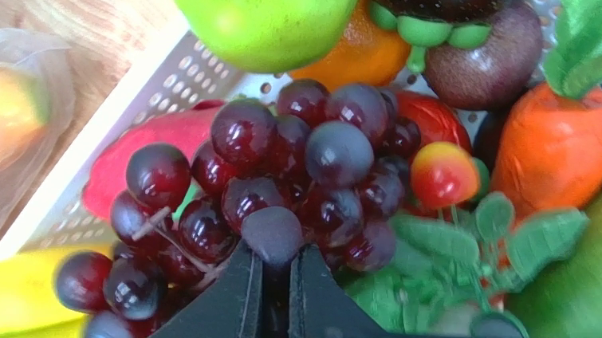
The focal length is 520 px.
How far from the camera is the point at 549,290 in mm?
204

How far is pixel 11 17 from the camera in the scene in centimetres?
31.6

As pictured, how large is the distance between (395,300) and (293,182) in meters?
0.073

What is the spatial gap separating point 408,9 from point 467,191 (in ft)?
0.244

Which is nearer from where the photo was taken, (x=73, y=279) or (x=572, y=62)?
(x=73, y=279)

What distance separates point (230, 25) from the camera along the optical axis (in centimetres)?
18.4

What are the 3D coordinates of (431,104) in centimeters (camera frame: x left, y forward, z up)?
(-5.9, 23.8, 2.9)

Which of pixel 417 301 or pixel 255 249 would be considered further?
pixel 417 301

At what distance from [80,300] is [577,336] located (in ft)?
0.595

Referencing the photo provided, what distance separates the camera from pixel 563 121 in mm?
187

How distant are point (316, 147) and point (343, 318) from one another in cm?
7.1

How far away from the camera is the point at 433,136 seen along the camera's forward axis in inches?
9.03

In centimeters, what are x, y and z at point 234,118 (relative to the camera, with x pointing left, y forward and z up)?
(1.9, 14.8, 1.4)

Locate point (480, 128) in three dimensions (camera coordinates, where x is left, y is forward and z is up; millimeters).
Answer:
(-88, 258, 19)

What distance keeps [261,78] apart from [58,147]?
5.35 inches

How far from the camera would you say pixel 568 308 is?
0.197m

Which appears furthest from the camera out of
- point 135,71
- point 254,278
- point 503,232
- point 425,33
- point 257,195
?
point 135,71

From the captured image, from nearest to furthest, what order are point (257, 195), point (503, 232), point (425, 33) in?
point (257, 195) → point (503, 232) → point (425, 33)

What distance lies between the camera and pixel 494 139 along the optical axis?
0.242 metres

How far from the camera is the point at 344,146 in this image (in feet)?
0.492

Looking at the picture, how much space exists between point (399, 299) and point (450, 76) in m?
0.104

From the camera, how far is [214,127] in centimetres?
15.2
